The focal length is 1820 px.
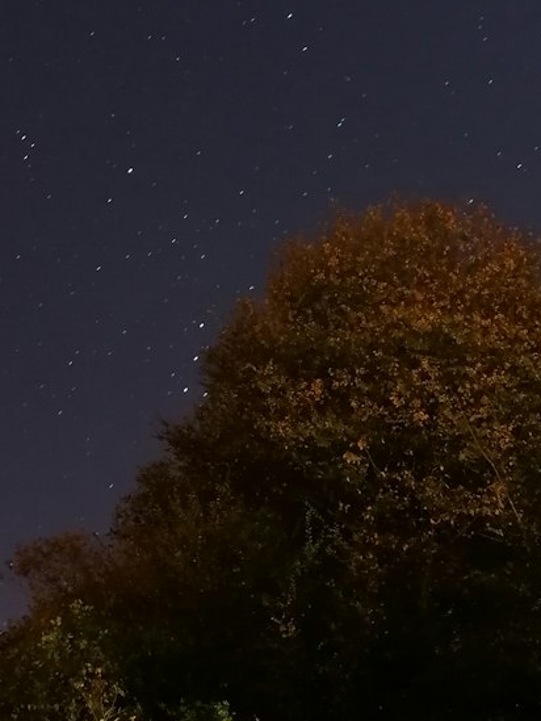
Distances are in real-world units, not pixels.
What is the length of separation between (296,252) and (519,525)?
6.22m

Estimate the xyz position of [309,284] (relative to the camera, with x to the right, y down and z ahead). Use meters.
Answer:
(0.58, -1.14, 27.33)

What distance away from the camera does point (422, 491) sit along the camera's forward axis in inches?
958

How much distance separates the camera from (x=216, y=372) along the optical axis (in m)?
27.6

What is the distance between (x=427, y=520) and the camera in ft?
80.8

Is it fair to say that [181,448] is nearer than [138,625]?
No

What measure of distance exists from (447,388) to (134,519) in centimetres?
536

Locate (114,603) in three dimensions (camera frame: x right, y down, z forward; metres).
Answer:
(-2.07, 3.24, 24.22)

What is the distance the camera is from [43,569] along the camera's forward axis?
28472 mm

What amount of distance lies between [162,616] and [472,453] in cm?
472

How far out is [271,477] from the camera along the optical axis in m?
26.2

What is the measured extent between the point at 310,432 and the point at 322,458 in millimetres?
521

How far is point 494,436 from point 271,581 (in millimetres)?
3578

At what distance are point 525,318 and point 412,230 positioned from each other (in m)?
2.44

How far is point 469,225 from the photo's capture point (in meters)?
27.7

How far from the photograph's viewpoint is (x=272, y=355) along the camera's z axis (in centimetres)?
2675

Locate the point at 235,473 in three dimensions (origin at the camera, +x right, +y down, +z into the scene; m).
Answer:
(-0.51, 1.65, 26.62)

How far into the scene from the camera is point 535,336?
25673 millimetres

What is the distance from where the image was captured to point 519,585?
75.1 ft
